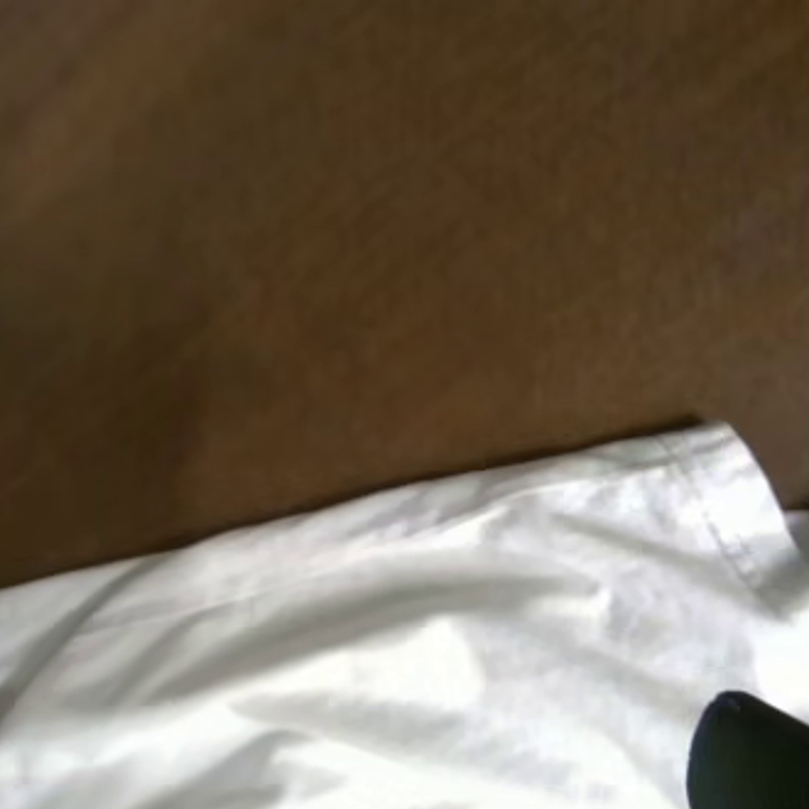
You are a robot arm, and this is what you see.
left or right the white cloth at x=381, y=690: right
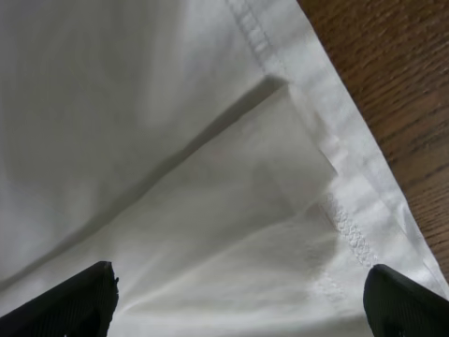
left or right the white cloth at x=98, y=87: left
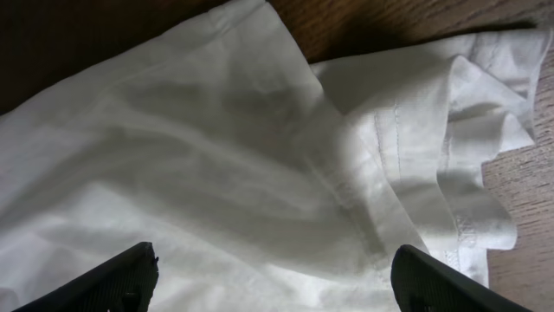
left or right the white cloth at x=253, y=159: left
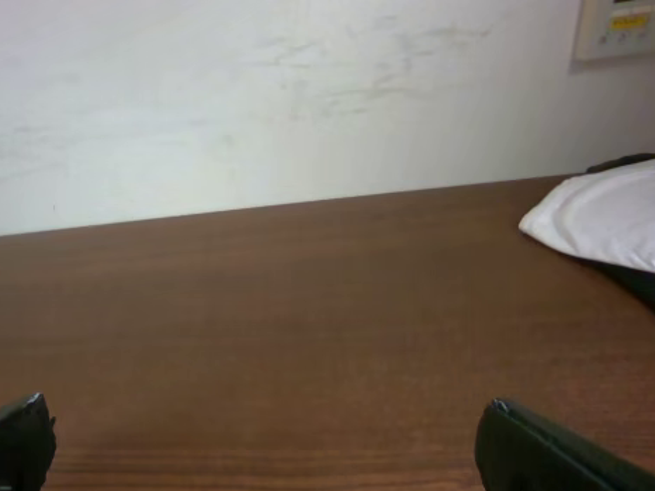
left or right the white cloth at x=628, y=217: right
